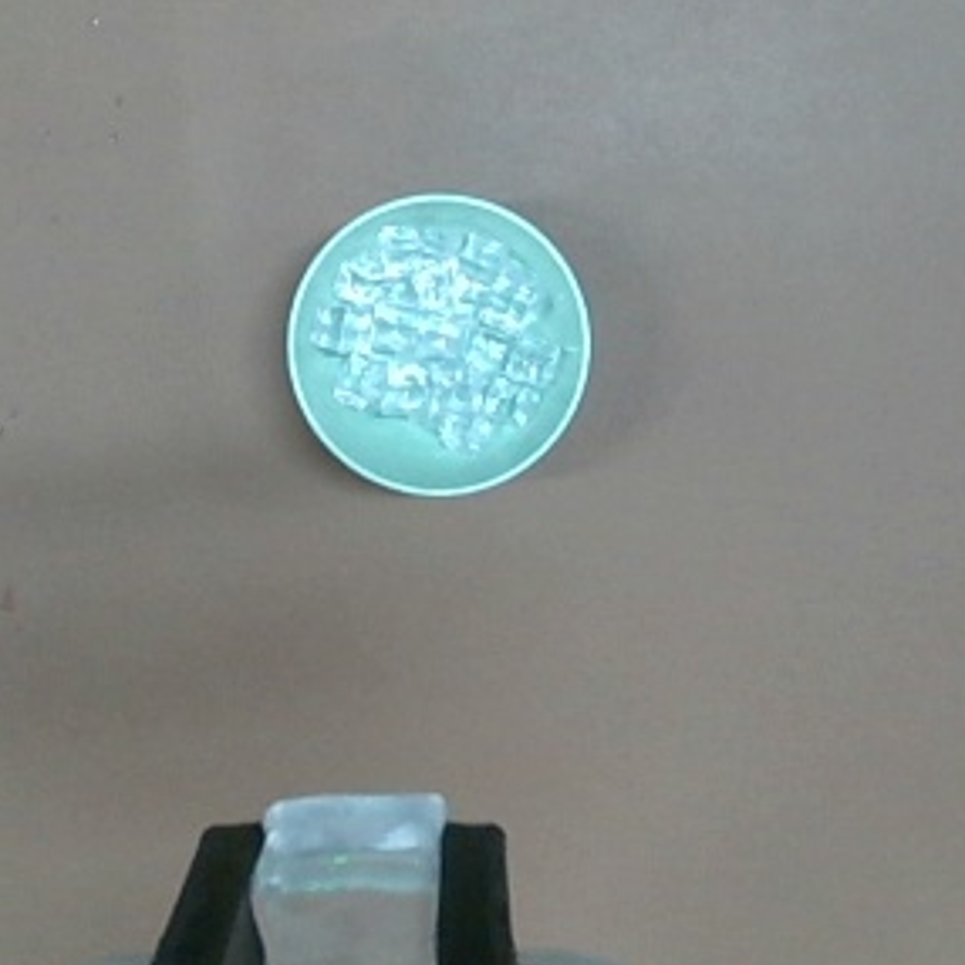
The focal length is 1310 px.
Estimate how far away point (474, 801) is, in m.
0.665
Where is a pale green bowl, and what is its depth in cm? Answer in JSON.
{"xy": [403, 457], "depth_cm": 60.5}
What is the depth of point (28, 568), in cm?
64.6
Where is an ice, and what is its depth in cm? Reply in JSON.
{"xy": [349, 868], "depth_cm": 14.5}
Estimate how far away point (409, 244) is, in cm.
59.4
